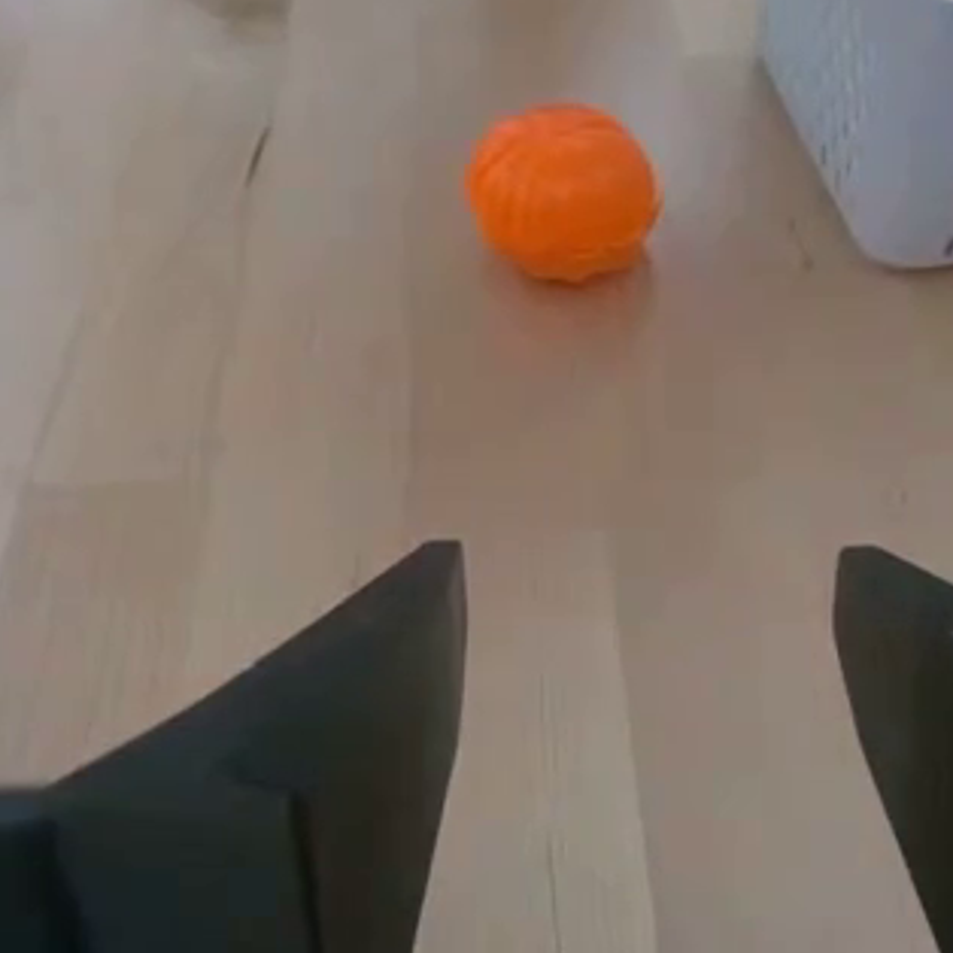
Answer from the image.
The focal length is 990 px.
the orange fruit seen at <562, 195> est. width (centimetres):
4.9
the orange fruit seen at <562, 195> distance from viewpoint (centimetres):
25.8
